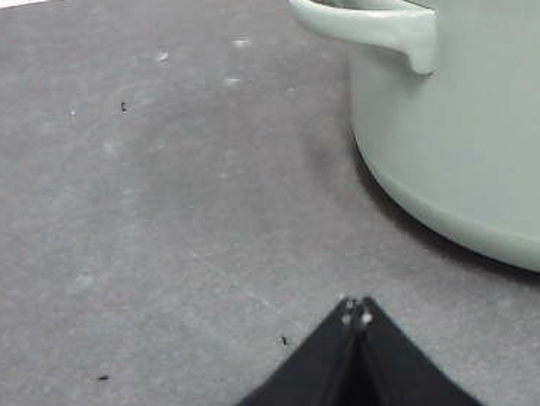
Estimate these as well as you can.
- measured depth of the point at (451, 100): 9.5in
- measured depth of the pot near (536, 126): 8.8in
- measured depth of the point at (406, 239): 12.5in
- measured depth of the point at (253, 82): 19.1in
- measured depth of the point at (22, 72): 21.9in
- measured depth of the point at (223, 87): 19.1in
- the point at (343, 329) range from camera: 4.5in
